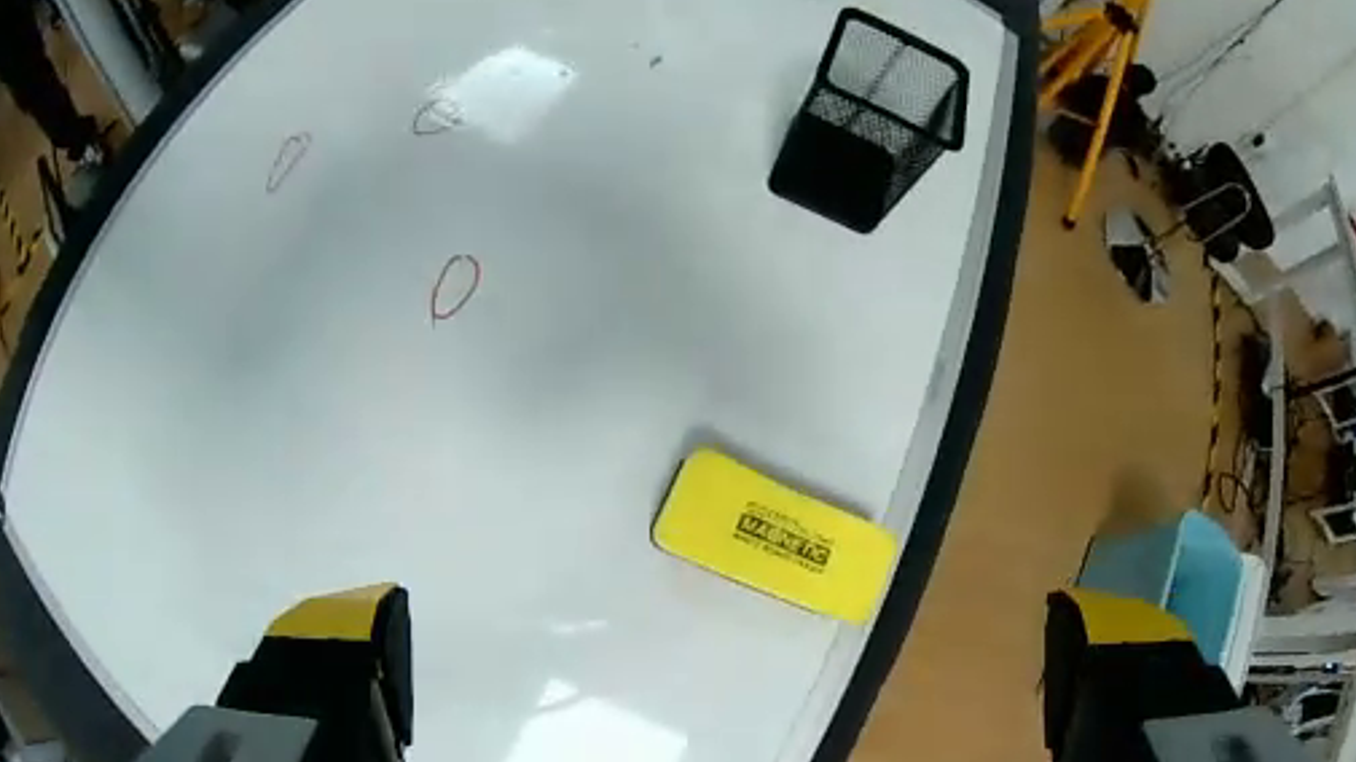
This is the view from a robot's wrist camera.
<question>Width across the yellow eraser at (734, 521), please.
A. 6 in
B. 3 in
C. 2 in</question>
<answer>C. 2 in</answer>
